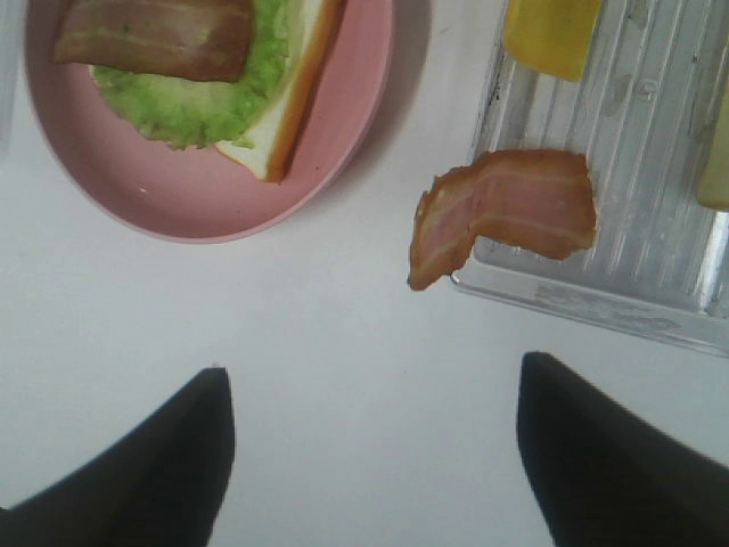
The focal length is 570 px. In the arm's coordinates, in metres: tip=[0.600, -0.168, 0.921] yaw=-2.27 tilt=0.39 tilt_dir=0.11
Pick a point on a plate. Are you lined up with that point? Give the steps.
Plate: at (190, 194)
Where the gripper would land: (455, 285)
Error right in the image ≈ -0.144 m
Error up in the image ≈ 0.044 m
Image right, in the arm's axes = (cos(yaw), sin(yaw)) = (cos(-2.27), sin(-2.27)) = (-0.644, -0.765)
Image up, in the arm's axes = (-sin(yaw), cos(yaw)) = (0.765, -0.644)
Move = error right · image right + error up · image up = -0.144 · (-0.644, -0.765) + 0.044 · (0.765, -0.644) = (0.126, 0.082) m
New position = tip + move = (0.600, -0.168) + (0.126, 0.082) = (0.726, -0.086) m
Distance to move = √(0.126² + 0.082²) = 0.150 m
Lined up (within 0.02 m)? 0.150 ≥ 0.02, so no
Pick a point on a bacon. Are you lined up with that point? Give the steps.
Bacon: at (186, 39)
Where the gripper would land: (455, 285)
Error right in the image ≈ -0.132 m
Error up in the image ≈ 0.119 m
Image right, in the arm's axes = (cos(yaw), sin(yaw)) = (cos(-2.27), sin(-2.27)) = (-0.644, -0.765)
Image up, in the arm's axes = (-sin(yaw), cos(yaw)) = (0.765, -0.644)
Move = error right · image right + error up · image up = -0.132 · (-0.644, -0.765) + 0.119 · (0.765, -0.644) = (0.176, 0.024) m
New position = tip + move = (0.600, -0.168) + (0.176, 0.024) = (0.776, -0.144) m
Distance to move = √(0.176² + 0.024²) = 0.178 m
Lined up (within 0.02 m)? 0.178 ≥ 0.02, so no
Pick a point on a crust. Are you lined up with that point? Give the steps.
Crust: at (310, 67)
Where the gripper would land: (455, 285)
Error right in the image ≈ -0.072 m
Error up in the image ≈ 0.106 m
Image right, in the arm's axes = (cos(yaw), sin(yaw)) = (cos(-2.27), sin(-2.27)) = (-0.644, -0.765)
Image up, in the arm's axes = (-sin(yaw), cos(yaw)) = (0.765, -0.644)
Move = error right · image right + error up · image up = -0.072 · (-0.644, -0.765) + 0.106 · (0.765, -0.644) = (0.127, -0.013) m
New position = tip + move = (0.600, -0.168) + (0.127, -0.013) = (0.727, -0.181) m
Distance to move = √(0.127² + (-0.013)²) = 0.128 m
Lined up (within 0.02 m)? 0.128 ≥ 0.02, so no
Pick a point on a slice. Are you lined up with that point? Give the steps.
Slice: at (264, 148)
Where the gripper would land: (455, 285)
Error right in the image ≈ -0.092 m
Error up in the image ≈ 0.066 m
Image right, in the arm's axes = (cos(yaw), sin(yaw)) = (cos(-2.27), sin(-2.27)) = (-0.644, -0.765)
Image up, in the arm's axes = (-sin(yaw), cos(yaw)) = (0.765, -0.644)
Move = error right · image right + error up · image up = -0.092 · (-0.644, -0.765) + 0.066 · (0.765, -0.644) = (0.110, 0.028) m
New position = tip + move = (0.600, -0.168) + (0.110, 0.028) = (0.710, -0.140) m
Distance to move = √(0.110² + 0.028²) = 0.114 m
Lined up (within 0.02 m)? 0.114 ≥ 0.02, so no
